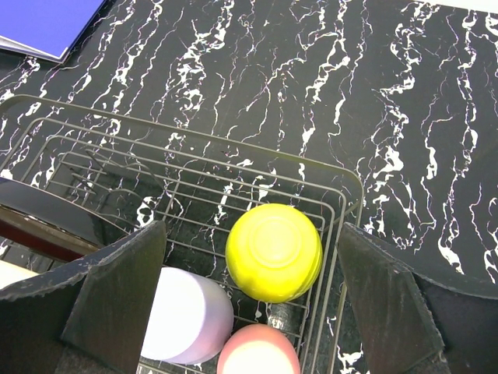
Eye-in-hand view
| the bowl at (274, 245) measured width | 0.10 m. |
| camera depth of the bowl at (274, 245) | 0.30 m. |
